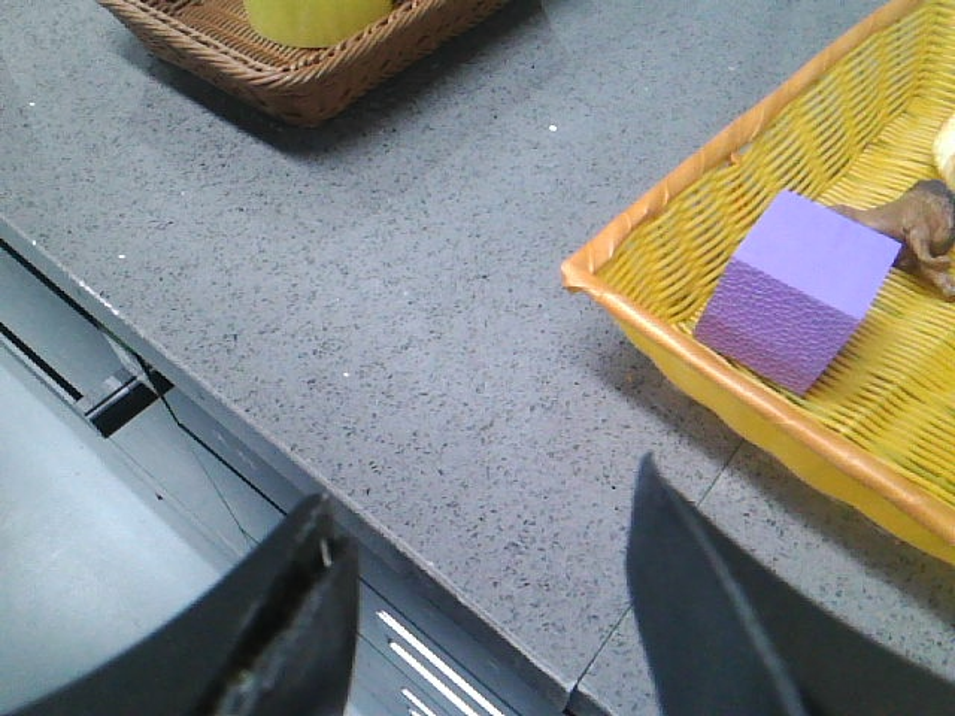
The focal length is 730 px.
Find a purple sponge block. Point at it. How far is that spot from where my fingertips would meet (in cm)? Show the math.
Where the fingertips would meet: at (491, 542), depth ≈ 11.7 cm
Purple sponge block: at (800, 282), depth ≈ 31.9 cm
Forward = object depth − fingertip depth = 31.9 − 11.7 = 20.2 cm
Right of the fingertips ≈ 13.8 cm
Down from the fingertips ≈ -5.7 cm
Distance = √(forward² + right² + down²) = √(20.2² + 13.8² + (-5.7)²) = 25.1 cm
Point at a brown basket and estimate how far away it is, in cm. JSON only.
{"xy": [296, 85], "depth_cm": 43.6}
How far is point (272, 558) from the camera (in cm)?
9.1
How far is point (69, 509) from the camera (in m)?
1.253
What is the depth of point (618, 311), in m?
0.310
